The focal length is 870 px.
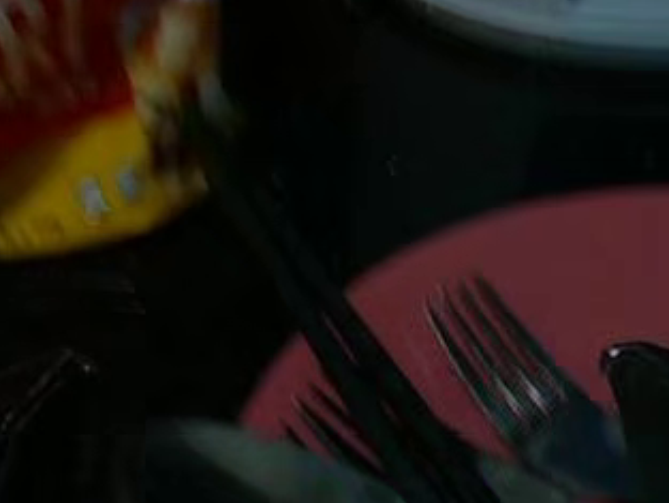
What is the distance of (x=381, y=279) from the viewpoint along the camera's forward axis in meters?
0.207

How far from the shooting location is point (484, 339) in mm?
200

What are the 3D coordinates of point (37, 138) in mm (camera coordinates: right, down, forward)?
(-80, -31, 231)

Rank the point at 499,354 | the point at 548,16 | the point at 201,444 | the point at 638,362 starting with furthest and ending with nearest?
1. the point at 548,16
2. the point at 499,354
3. the point at 201,444
4. the point at 638,362

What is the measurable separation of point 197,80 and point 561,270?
0.111m

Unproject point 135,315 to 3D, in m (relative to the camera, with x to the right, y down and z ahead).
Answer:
(-0.053, 0.017, 0.228)

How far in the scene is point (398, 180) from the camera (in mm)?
273

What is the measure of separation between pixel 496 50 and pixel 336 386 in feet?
0.649

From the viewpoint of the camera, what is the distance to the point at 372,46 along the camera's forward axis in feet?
1.115

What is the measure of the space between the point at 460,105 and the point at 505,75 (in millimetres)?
27

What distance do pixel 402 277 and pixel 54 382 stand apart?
0.413ft

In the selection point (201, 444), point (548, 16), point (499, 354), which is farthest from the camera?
point (548, 16)

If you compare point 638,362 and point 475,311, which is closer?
point 638,362

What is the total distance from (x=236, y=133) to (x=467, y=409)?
13.0 centimetres

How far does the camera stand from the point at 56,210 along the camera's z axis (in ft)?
0.782

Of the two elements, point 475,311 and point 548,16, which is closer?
point 475,311

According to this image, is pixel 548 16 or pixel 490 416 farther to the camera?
pixel 548 16

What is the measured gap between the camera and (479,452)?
17.4cm

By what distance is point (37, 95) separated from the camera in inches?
8.84

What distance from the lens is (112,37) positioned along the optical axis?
22.9 centimetres

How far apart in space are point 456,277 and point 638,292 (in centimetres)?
4.4

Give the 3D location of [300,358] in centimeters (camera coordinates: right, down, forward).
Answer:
(-0.8, 2.3, 18.8)

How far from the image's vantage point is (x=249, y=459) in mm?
155
